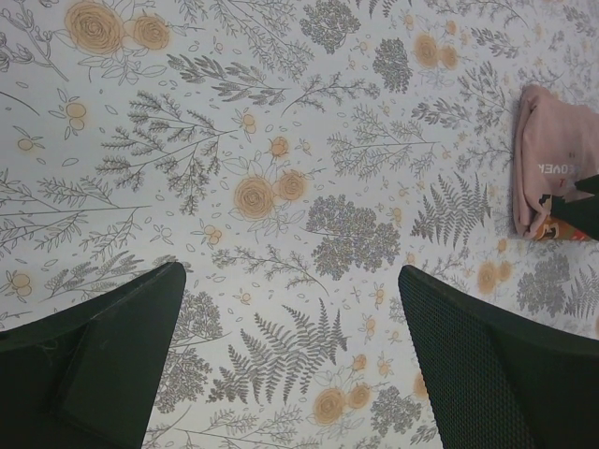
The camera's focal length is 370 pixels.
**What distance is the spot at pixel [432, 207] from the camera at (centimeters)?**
46 cm

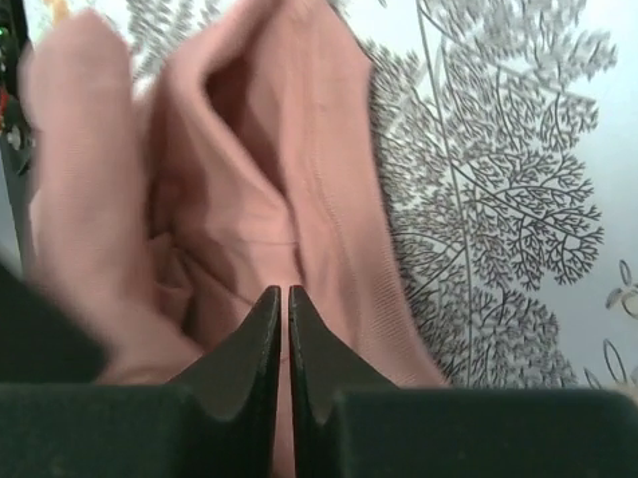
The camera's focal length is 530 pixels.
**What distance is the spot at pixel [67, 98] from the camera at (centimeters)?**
15 cm

